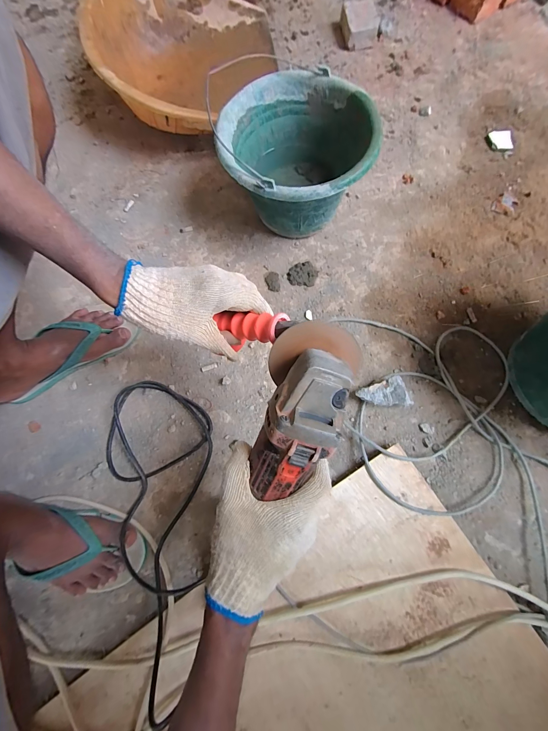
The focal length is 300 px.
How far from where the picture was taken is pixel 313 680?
42.9 centimetres

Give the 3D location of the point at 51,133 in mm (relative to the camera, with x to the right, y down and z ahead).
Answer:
(-242, -252, 325)

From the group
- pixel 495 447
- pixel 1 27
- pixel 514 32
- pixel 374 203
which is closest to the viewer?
pixel 1 27

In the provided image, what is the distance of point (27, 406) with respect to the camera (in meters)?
0.541

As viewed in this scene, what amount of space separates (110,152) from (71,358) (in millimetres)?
495

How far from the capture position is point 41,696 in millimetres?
427

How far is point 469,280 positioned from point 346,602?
0.607 m

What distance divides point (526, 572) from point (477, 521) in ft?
0.308

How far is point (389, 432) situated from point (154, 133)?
32.17 inches

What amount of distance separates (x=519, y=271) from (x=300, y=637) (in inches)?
29.58

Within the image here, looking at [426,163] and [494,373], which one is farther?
[426,163]

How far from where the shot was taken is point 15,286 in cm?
32.0

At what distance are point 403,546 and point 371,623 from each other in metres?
0.118

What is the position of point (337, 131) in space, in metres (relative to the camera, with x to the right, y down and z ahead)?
(0.114, -0.420, 0.538)

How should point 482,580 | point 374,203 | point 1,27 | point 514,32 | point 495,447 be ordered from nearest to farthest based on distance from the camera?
point 1,27
point 482,580
point 495,447
point 374,203
point 514,32

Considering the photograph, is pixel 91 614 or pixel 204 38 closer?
pixel 91 614

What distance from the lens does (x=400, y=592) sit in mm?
451

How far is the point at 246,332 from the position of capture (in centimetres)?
33.5

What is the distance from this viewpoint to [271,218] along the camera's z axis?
0.568 meters

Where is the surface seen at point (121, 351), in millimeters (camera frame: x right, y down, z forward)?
(-290, -27, 569)

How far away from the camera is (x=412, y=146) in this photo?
66.3cm

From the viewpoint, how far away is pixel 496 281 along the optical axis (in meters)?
0.589

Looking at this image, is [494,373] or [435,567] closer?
[435,567]
